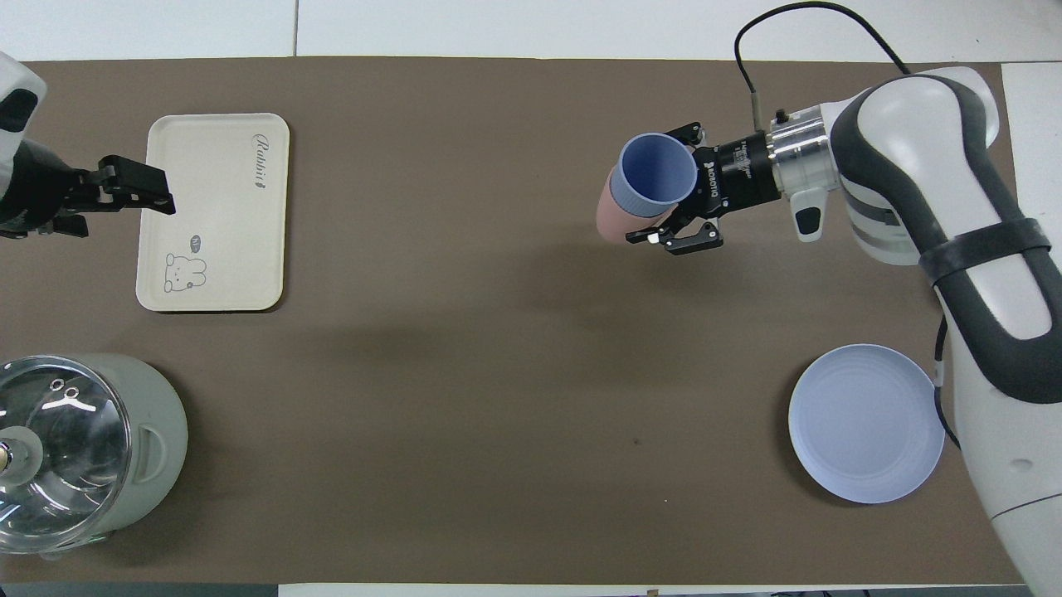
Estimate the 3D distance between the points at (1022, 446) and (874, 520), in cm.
55.4
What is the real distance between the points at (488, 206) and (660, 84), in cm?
33.3
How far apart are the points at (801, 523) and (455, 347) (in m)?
0.56
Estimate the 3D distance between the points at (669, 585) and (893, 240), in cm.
57.6
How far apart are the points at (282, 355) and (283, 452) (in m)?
0.14
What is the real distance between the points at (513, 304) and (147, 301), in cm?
54.6
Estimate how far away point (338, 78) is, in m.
0.89
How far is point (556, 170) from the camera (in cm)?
87.6
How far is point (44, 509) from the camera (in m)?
0.74
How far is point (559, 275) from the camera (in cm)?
85.9
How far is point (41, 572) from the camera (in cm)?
80.6
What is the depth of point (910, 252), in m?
0.39
